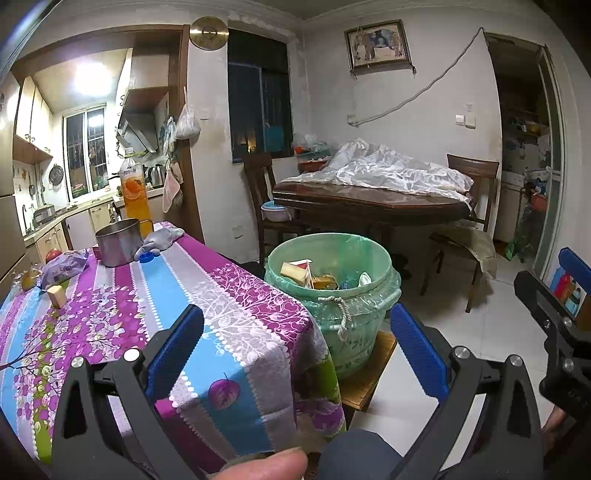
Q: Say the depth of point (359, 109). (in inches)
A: Around 70.9 inches.
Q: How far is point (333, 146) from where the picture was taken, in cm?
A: Around 210.3 centimetres.
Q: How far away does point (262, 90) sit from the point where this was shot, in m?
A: Around 1.797 metres.
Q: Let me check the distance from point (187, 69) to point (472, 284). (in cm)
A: Around 271.9 centimetres.
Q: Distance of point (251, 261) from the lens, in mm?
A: Around 1917 millimetres.
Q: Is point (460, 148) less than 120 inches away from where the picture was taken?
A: Yes.
